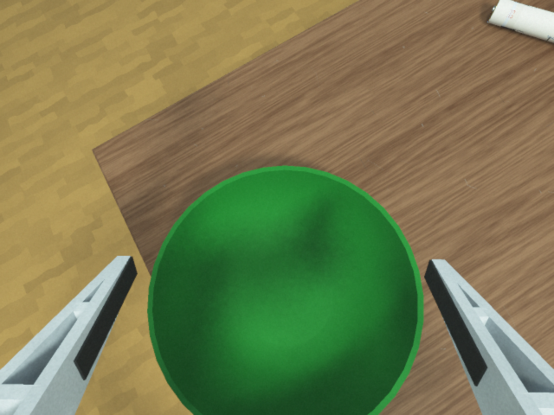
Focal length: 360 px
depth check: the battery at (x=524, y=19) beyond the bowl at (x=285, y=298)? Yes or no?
yes

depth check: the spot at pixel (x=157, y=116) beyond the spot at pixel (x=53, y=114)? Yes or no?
no

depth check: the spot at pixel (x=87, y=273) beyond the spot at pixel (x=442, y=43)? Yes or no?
yes

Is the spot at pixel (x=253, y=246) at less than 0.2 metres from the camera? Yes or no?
no

